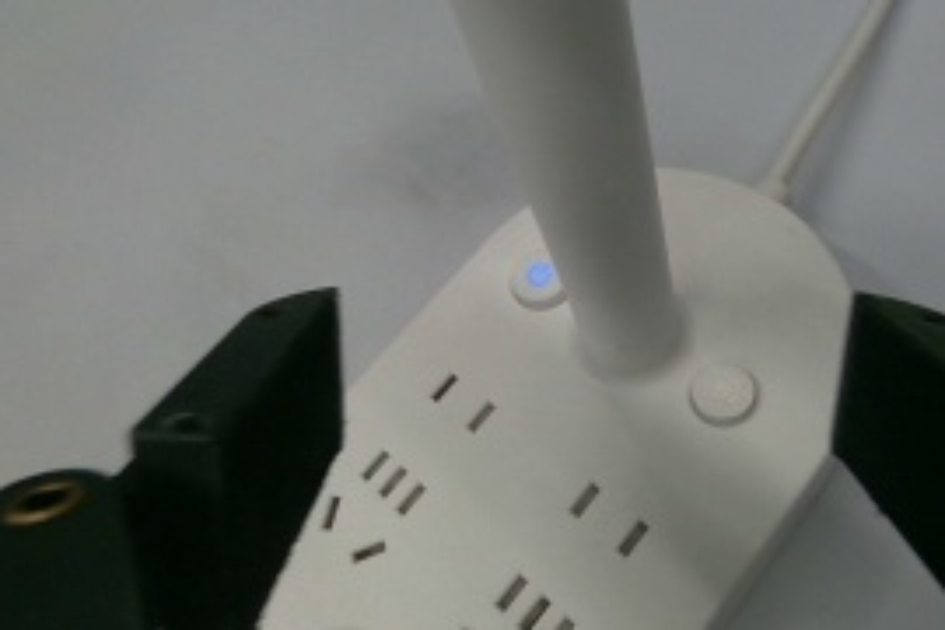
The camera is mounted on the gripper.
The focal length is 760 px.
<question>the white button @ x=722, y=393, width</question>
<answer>The estimated width of the white button @ x=722, y=393 is 1.4 cm.</answer>
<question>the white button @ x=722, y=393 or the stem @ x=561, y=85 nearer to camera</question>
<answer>Weighing the white button @ x=722, y=393 against the stem @ x=561, y=85 for camera distance, the nearer is the stem.</answer>
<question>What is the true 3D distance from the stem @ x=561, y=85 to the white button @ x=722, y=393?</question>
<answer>The stem @ x=561, y=85 and the white button @ x=722, y=393 sit about 8.9 cm from each other.</answer>
